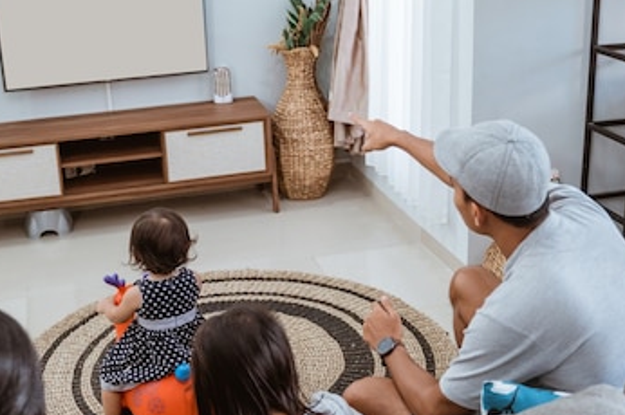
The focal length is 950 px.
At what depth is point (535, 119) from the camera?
3.78m

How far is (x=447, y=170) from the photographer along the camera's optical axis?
6.61 feet

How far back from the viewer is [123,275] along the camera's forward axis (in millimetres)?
3961

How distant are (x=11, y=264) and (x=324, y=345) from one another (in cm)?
158

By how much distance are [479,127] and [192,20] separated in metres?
2.80

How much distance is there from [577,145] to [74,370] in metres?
2.13

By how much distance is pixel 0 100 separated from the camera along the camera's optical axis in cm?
451

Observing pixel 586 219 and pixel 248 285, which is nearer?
pixel 586 219

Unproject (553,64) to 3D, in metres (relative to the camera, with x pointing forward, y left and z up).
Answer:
(3.74, -0.93, 0.56)

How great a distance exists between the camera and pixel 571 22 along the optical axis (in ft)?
12.2

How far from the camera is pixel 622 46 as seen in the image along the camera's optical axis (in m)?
3.74

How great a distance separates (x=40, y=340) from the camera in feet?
11.3

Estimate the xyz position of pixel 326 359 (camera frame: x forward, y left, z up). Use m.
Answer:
(3.29, -0.04, -0.52)

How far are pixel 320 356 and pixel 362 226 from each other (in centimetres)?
124

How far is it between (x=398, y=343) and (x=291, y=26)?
107 inches

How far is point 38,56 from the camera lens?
4.40 metres

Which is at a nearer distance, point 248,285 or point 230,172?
point 248,285

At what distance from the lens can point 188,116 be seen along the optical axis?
4.50 m

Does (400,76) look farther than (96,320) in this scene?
Yes

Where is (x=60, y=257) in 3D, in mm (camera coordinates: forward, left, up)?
(4205, 1124, -222)

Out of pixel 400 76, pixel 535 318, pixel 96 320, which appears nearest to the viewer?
pixel 535 318

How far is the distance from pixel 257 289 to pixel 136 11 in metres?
1.54

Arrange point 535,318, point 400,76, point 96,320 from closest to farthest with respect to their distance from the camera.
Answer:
point 535,318 < point 96,320 < point 400,76
